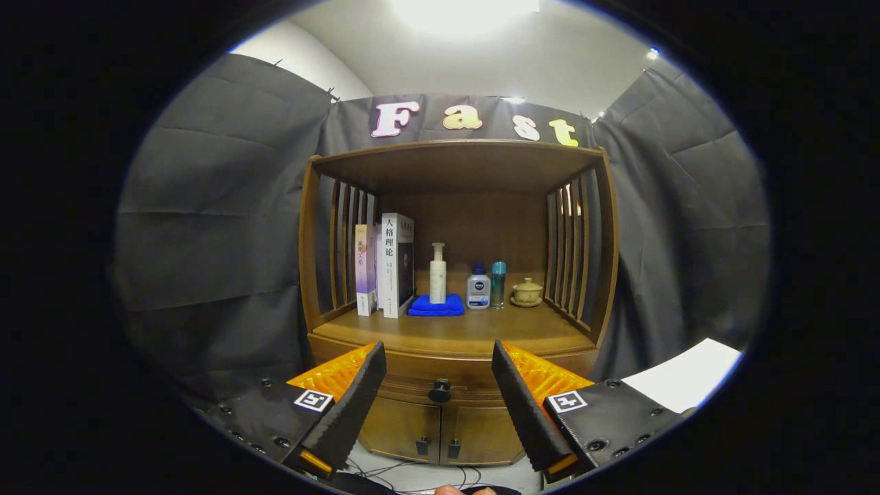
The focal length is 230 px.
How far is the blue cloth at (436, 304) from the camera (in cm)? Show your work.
True size ≈ 12.7 cm
Edges: (410, 306), (463, 304)
Apparent size = √((463 - 410)² + (306 - 304)²) = 53 px
Distance from the camera = focal length · true size / apparent size = 230 · 12.7 / 53 = 55.1 cm
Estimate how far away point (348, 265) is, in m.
0.522
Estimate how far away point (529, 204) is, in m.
0.634
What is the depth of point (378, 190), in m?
0.621
